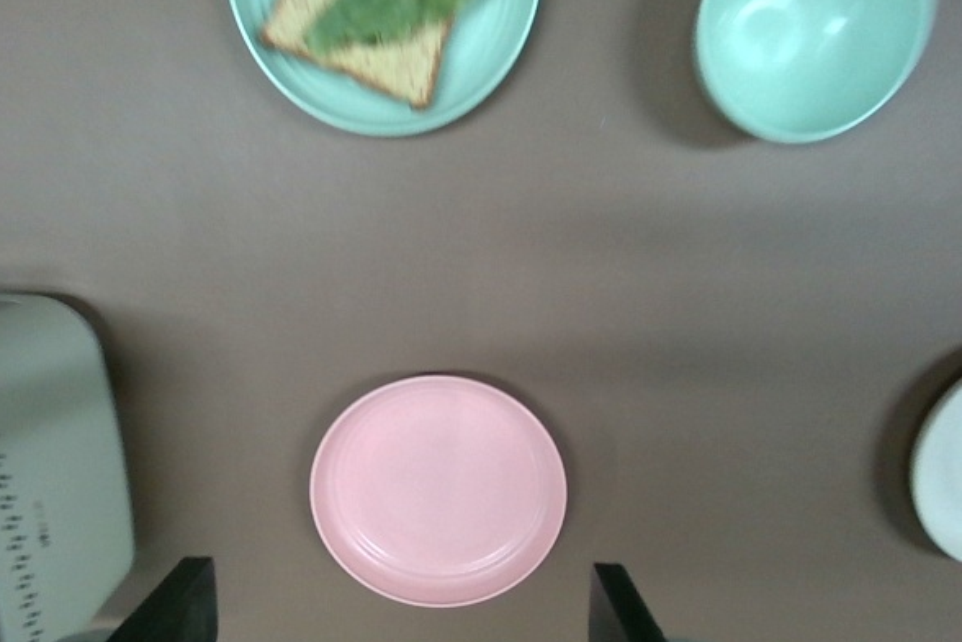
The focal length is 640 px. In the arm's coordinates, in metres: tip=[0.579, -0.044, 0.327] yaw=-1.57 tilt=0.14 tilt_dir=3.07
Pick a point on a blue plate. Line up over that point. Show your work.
Blue plate: pixel (491, 30)
Spot straight below the gripper: (434, 343)
Offset right in the picture ≈ 0.042 m
Offset up in the picture ≈ 0.212 m
Picture right, in the arm's axes = (cos(yaw), sin(yaw)) = (cos(-1.57), sin(-1.57)) = (0.001, -1.000)
Picture up, in the arm's axes = (-sin(yaw), cos(yaw)) = (1.000, 0.001)
Move = offset right × picture right + offset up × picture up = 0.042 × (0.001, -1.000) + 0.212 × (1.000, 0.001) = (0.212, -0.042) m
Goal = tip + move = (0.579, -0.044) + (0.212, -0.042) = (0.791, -0.086) m
Length of the move = √(0.212² + (-0.042)²) = 0.216 m
Lined up before the move (within 0.02 m)? 0.216 ≥ 0.02, so no
